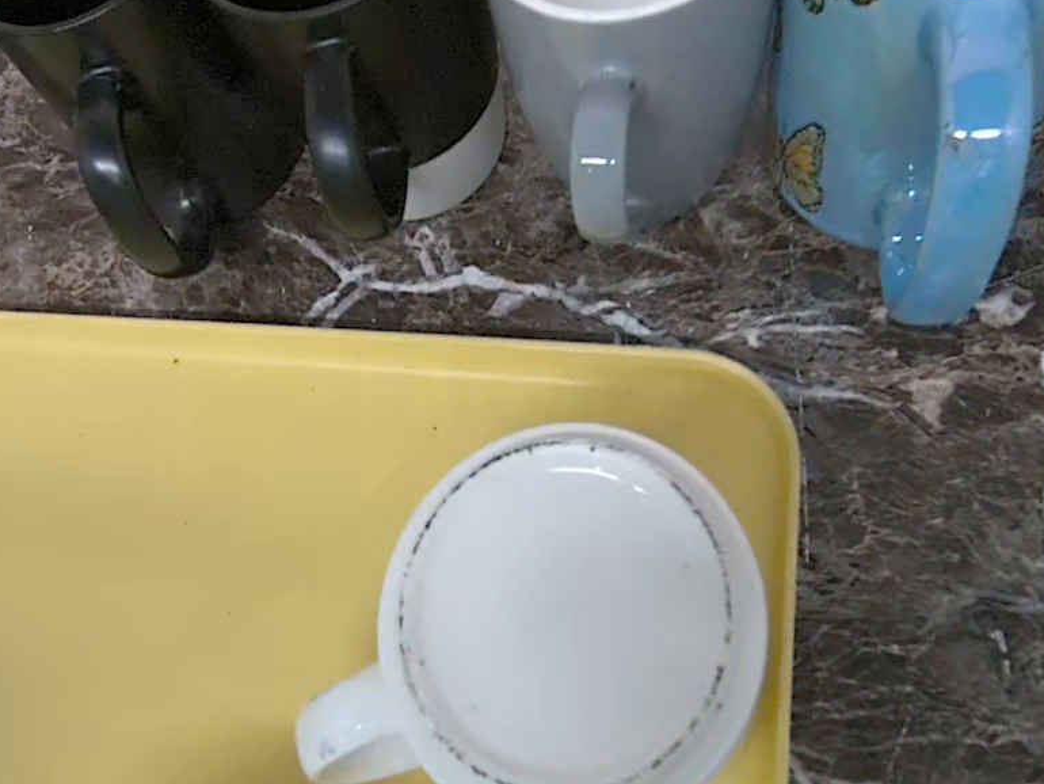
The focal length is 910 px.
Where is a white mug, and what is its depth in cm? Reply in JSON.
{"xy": [576, 621], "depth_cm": 18.6}
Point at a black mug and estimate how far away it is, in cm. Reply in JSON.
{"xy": [187, 129], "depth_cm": 30.9}
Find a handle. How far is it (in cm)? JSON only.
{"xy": [947, 225], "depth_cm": 20.4}
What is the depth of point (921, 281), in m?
0.22
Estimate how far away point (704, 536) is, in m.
0.19
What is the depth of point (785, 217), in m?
0.30
